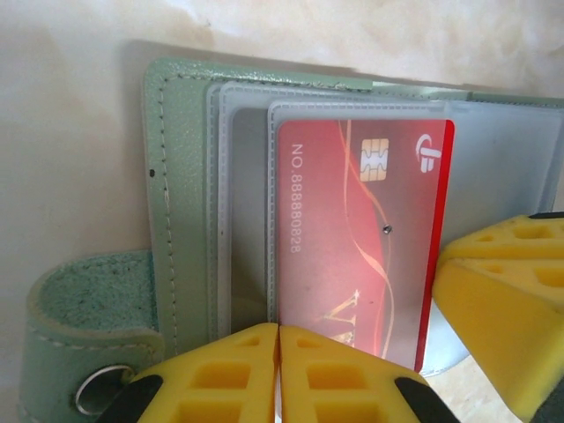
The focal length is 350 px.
- distance from fingertips to the red credit card located at <361, 193>? Measure in centimetres. Answer in a sentence.
- The red credit card located at <361, 193> lies roughly 4.6 cm from the fingertips.
- If you want to line up with the soft green bifold card holder located at <132, 310>, is it a left or a right move? Answer in a sentence.
- From the hand's current position, the soft green bifold card holder located at <132, 310> is to the left.
- How much higher or lower than the tool line is the soft green bifold card holder located at <132, 310>, as seen by the wrist camera? Measure in centimetres. Answer in a sentence.
- The gripper's vertical error to the soft green bifold card holder located at <132, 310>, expressed in its own frame, is 1.7 cm up.
- Give me the range from the camera to the soft green bifold card holder located at <132, 310>. Measure in centimetres. Answer in a sentence.
- The camera sees the soft green bifold card holder located at <132, 310> at a depth of 7.9 cm.
